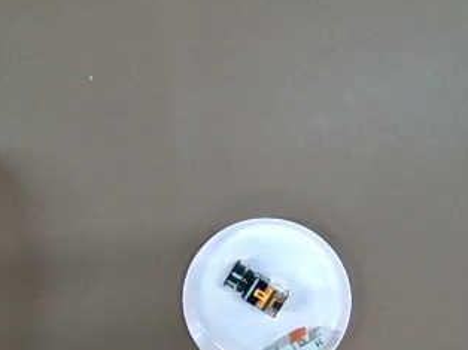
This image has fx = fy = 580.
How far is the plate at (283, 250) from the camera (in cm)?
63.5
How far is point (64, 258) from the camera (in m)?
0.655
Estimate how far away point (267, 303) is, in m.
0.613
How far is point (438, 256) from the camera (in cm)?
63.0
